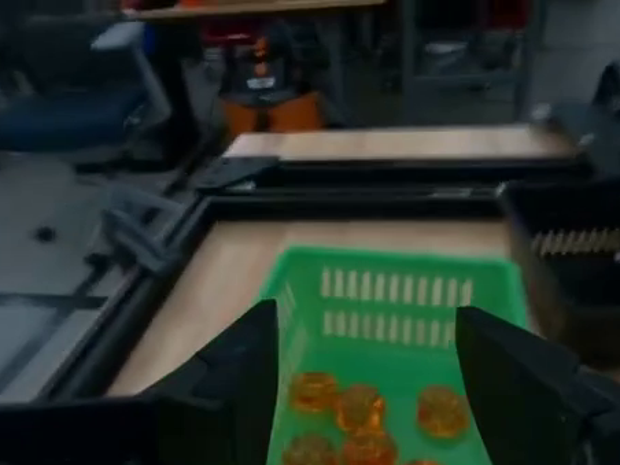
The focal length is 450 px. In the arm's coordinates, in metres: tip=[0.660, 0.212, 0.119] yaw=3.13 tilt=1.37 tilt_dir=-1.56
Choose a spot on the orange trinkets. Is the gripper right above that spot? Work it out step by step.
Orange trinkets: pixel (357, 409)
Where the gripper would land: below the image
Offset right in the image ~ -0.019 m
Offset up in the image ~ 0.052 m
Image right, in the arm's axes = (cos(yaw), sin(yaw)) = (cos(3.13), sin(3.13)) = (-1.000, 0.012)
Image up, in the arm's axes = (-sin(yaw), cos(yaw)) = (-0.012, -1.000)
Move = offset right * image right + offset up * image up = -0.019 * (-1.000, 0.012) + 0.052 * (-0.012, -1.000) = (0.018, -0.052) m
Goal = tip + move = (0.660, 0.212) + (0.018, -0.052) = (0.678, 0.160) m
Distance to move = sqrt(0.018**2 + (-0.052)**2) = 0.055 m
Lined up (within 0.02 m)? 0.055 >= 0.02, so no
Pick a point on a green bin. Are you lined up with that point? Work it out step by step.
Green bin: pixel (384, 288)
Where the gripper would land: below the image
Offset right in the image ~ -0.001 m
Offset up in the image ~ 0.098 m
Image right, in the arm's axes = (cos(yaw), sin(yaw)) = (cos(3.13), sin(3.13)) = (-1.000, 0.012)
Image up, in the arm's axes = (-sin(yaw), cos(yaw)) = (-0.012, -1.000)
Move = offset right * image right + offset up * image up = -0.001 * (-1.000, 0.012) + 0.098 * (-0.012, -1.000) = (0.000, -0.098) m
Goal = tip + move = (0.660, 0.212) + (0.000, -0.098) = (0.660, 0.114) m
Distance to move = sqrt(0.000**2 + (-0.098)**2) = 0.098 m
Lined up (within 0.02 m)? 0.098 >= 0.02, so no
